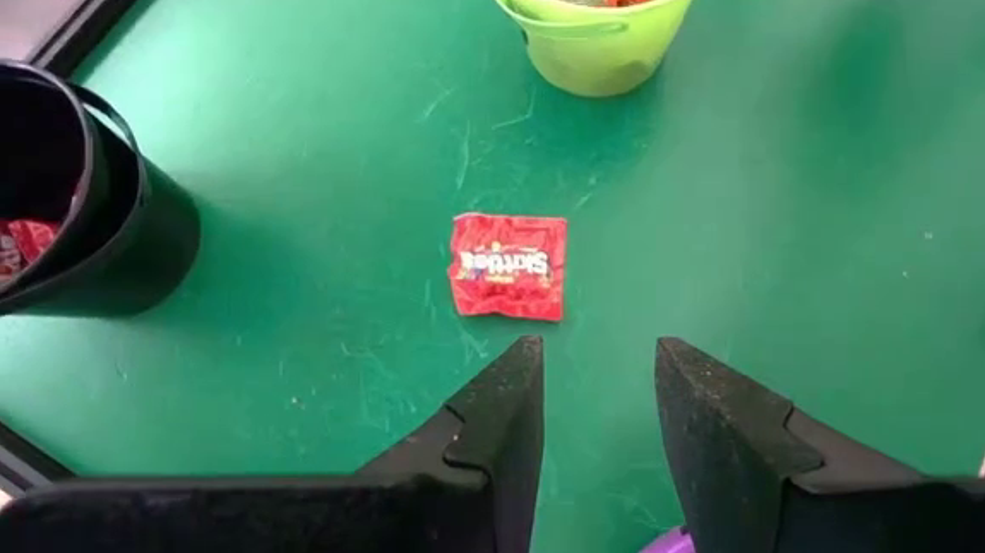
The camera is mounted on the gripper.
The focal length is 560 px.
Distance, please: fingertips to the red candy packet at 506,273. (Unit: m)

I'd put it at 0.270 m.

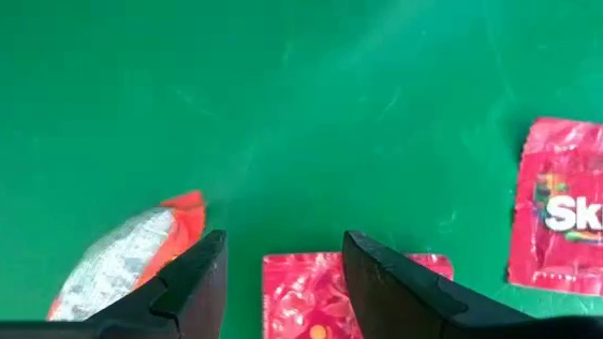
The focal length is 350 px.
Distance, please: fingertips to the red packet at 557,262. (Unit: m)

I'd put it at 0.124 m.

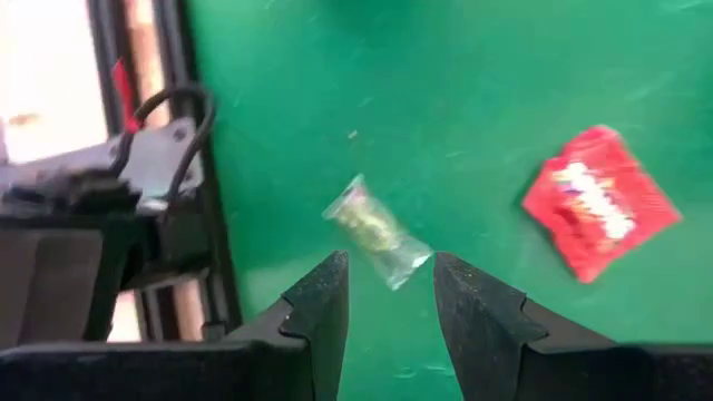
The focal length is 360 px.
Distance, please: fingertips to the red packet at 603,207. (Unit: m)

I'd put it at 0.190 m.

